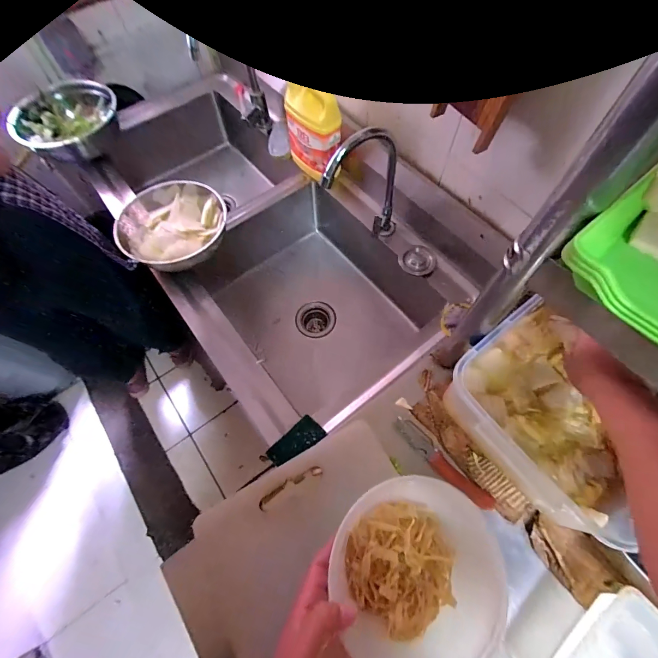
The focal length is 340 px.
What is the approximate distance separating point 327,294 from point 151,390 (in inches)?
38.65

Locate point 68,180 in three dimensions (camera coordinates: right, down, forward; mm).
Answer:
(-933, -532, 1204)

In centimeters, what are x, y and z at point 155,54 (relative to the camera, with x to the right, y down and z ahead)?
(-60.0, -95.0, 116.6)

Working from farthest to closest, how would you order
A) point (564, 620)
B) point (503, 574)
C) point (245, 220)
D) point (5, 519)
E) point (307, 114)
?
point (5, 519)
point (245, 220)
point (307, 114)
point (564, 620)
point (503, 574)

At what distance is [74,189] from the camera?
1.219 meters

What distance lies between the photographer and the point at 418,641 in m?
0.321

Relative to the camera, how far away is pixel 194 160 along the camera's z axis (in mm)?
1242

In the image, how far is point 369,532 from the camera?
1.214 feet

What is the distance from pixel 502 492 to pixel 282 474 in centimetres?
31.4

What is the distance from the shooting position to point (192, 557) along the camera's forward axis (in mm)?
437

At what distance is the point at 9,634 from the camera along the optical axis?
1162 millimetres

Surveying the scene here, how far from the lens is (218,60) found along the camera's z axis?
1154 mm

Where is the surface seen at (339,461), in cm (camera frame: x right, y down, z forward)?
(1.5, 19.6, 49.7)

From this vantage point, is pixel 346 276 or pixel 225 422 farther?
pixel 225 422

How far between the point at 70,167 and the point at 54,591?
5.193 feet

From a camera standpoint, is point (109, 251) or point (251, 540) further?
point (109, 251)

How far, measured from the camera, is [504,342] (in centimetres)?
52.7

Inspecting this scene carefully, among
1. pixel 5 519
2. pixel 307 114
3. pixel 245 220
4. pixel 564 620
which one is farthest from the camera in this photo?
pixel 5 519

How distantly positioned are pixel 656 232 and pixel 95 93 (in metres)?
1.268

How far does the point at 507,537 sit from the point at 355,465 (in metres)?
0.221

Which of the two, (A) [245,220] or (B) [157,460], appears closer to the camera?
(A) [245,220]

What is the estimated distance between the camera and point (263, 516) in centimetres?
47.3

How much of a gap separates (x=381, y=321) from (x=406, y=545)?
637 mm
